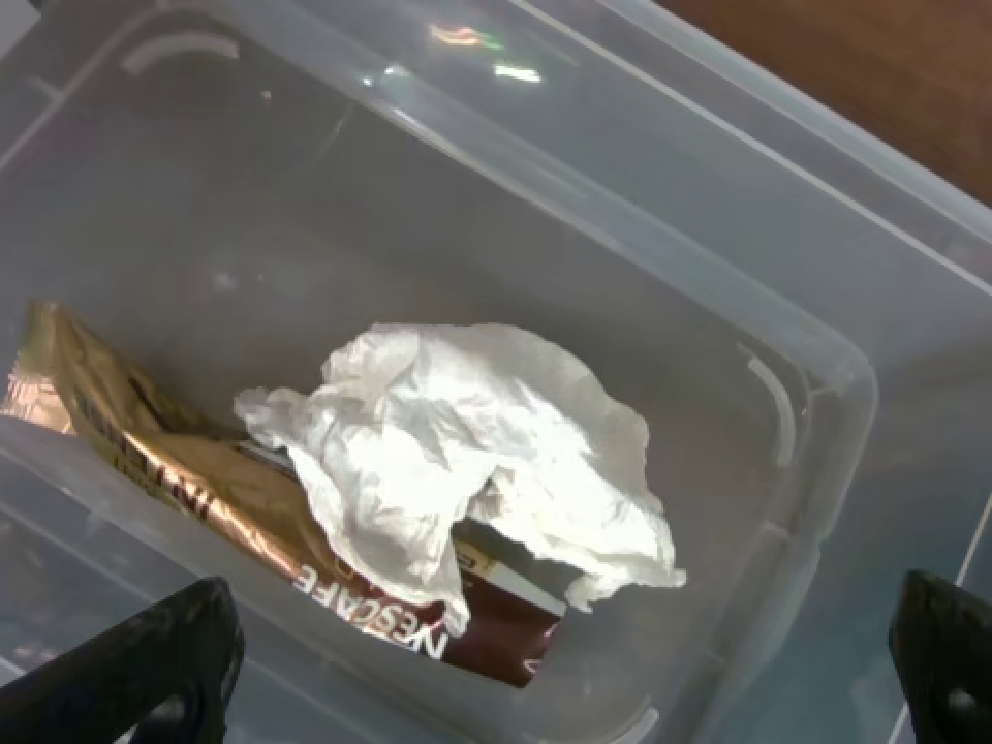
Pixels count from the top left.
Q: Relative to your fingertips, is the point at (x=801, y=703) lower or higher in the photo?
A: Lower.
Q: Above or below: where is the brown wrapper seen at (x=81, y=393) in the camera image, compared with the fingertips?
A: Above.
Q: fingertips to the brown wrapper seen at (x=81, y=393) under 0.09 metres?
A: No.
